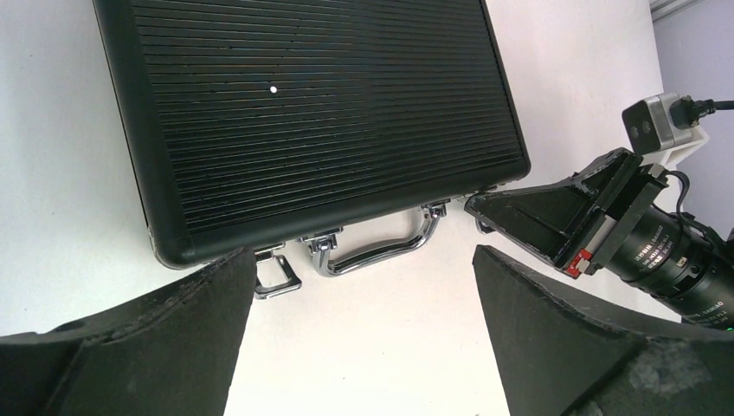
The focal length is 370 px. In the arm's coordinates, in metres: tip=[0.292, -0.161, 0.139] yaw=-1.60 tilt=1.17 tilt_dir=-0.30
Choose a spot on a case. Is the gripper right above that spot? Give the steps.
Case: pixel (329, 113)
Where the gripper would land: (268, 269)
Error right in the picture ≈ 0.016 m
Error up in the picture ≈ 0.097 m
Picture right, in the arm's axes = (cos(yaw), sin(yaw)) = (cos(-1.60), sin(-1.60)) = (-0.029, -1.000)
Picture up, in the arm's axes = (-sin(yaw), cos(yaw)) = (1.000, -0.029)
Move = error right × picture right + error up × picture up = 0.016 × (-0.029, -1.000) + 0.097 × (1.000, -0.029) = (0.097, -0.019) m
Goal = tip + move = (0.292, -0.161) + (0.097, -0.019) = (0.389, -0.180) m
Length of the move = √(0.097² + (-0.019)²) = 0.099 m
Lined up (within 0.02 m)? 0.099 ≥ 0.02, so no
